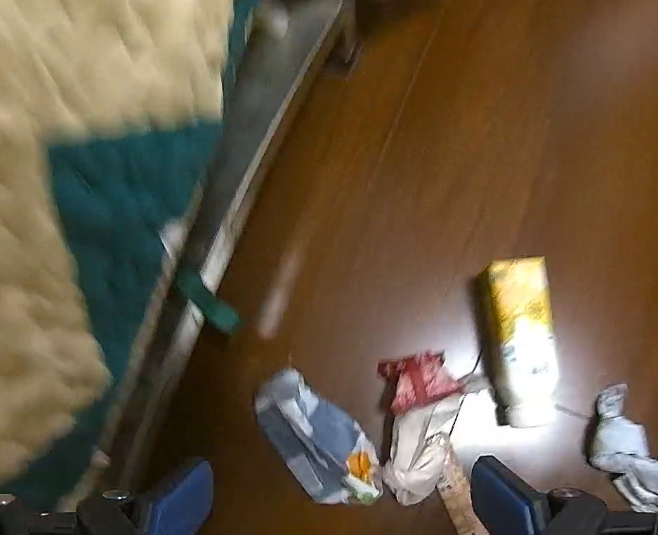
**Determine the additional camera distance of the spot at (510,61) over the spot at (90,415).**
286 millimeters

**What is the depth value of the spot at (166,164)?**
213 millimeters

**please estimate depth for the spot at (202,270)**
345 millimeters

